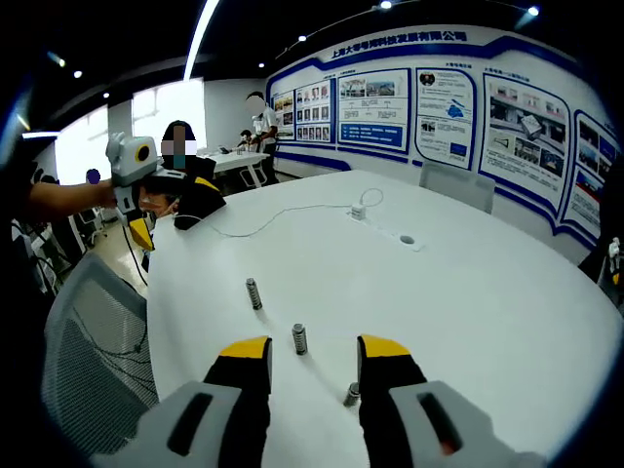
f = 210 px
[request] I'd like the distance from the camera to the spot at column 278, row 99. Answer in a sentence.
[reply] From where the picture was taken, the spot at column 278, row 99 is about 369.8cm away.
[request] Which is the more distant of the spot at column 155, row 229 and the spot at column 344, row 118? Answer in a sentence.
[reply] From the camera's viewpoint, the farther of the spot at column 155, row 229 and the spot at column 344, row 118 is the spot at column 344, row 118.
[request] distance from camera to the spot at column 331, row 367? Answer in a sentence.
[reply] In camera coordinates, the spot at column 331, row 367 has a depth of 22.7cm.
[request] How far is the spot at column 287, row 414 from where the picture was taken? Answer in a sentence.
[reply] The picture puts the spot at column 287, row 414 at a depth of 16.9cm.
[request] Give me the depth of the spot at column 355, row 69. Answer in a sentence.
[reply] The spot at column 355, row 69 lies at roughly 202.7cm from the camera.
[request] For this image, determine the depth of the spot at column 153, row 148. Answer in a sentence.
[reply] Along the camera's viewing axis, the spot at column 153, row 148 is 21.7cm out.
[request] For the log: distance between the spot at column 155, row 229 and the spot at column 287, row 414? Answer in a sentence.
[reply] The straight-line distance between the spot at column 155, row 229 and the spot at column 287, row 414 is 73.5cm.
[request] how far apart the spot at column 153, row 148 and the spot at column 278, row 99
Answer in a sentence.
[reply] As the crow flies, the spot at column 153, row 148 to the spot at column 278, row 99 is 461.0cm.
